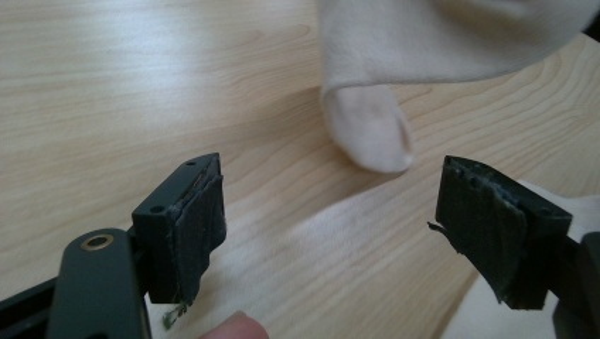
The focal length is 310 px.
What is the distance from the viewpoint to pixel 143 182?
12.6 cm

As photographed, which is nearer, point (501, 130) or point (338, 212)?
point (338, 212)

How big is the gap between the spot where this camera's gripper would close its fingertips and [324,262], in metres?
0.033

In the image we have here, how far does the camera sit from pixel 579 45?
0.373 metres

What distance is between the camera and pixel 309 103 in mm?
183

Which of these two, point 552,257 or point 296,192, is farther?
point 296,192

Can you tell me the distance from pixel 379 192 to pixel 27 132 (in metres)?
0.159

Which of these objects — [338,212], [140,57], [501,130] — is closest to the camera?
[338,212]

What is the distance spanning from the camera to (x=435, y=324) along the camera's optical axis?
0.119 metres

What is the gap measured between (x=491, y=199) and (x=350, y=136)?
10.2 centimetres

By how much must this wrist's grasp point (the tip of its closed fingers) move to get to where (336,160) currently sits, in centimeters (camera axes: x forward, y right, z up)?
(4.7, 0.9, 1.1)

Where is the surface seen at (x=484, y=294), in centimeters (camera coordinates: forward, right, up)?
(13.2, 8.1, -5.5)

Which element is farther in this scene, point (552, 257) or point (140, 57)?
point (140, 57)

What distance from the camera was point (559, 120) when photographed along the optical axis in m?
0.246

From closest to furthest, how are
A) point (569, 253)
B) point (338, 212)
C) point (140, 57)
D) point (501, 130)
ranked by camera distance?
point (569, 253)
point (338, 212)
point (140, 57)
point (501, 130)

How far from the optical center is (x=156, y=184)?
12.7 cm

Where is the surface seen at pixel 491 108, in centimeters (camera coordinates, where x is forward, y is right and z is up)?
(23.2, 14.7, 4.7)

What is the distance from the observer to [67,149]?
12.8 centimetres

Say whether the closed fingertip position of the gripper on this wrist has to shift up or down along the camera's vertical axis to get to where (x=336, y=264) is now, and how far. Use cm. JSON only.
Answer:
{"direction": "down", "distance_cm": 3.2}

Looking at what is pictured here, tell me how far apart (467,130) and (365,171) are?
9.5cm

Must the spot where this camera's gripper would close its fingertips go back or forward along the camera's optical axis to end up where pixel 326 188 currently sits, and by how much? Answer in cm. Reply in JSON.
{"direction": "forward", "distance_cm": 3.5}

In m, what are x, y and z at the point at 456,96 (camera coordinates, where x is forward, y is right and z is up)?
(0.230, 0.119, 0.054)

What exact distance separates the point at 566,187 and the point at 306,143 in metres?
0.172

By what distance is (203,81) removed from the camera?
0.173 metres

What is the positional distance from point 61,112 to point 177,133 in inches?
2.02

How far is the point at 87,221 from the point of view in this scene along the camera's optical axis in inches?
4.40

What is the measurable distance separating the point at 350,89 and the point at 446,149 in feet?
0.230
